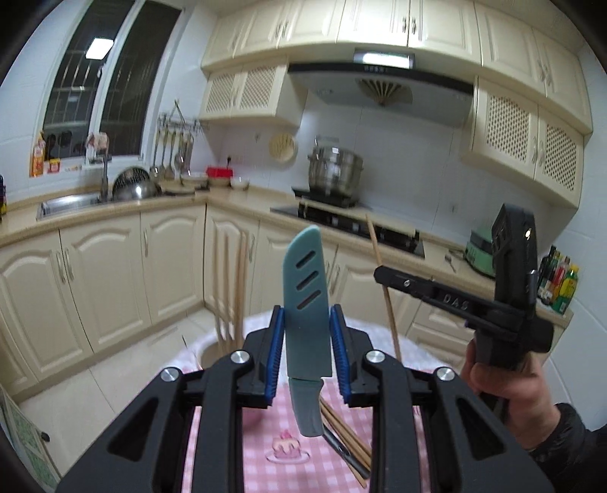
Point to a steel pot.
334,170
How far back from the lens is the spot at pixel 453,376? Give it in centimeters. No need to be exact.
That's 6cm.
